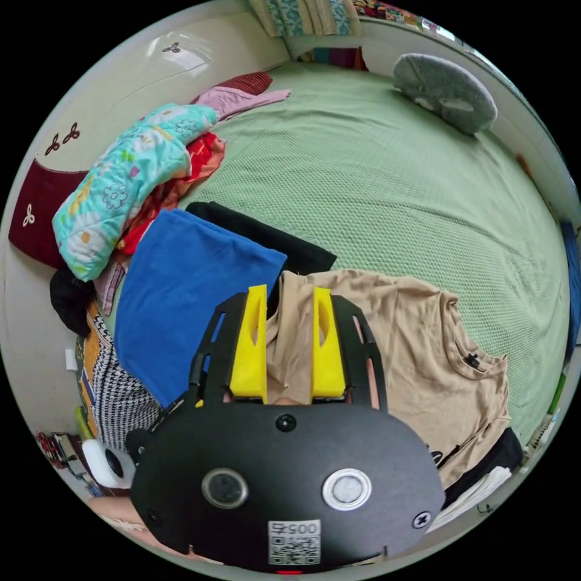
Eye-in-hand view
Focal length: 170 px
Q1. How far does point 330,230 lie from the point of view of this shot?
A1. Around 264 millimetres

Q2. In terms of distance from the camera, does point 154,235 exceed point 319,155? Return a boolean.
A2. False

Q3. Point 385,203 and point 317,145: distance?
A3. Around 218 millimetres

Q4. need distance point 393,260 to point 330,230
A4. Around 114 millimetres

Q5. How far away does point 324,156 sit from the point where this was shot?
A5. Around 293 millimetres

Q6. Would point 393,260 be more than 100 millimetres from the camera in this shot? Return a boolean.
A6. True

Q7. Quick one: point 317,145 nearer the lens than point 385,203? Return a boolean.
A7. False

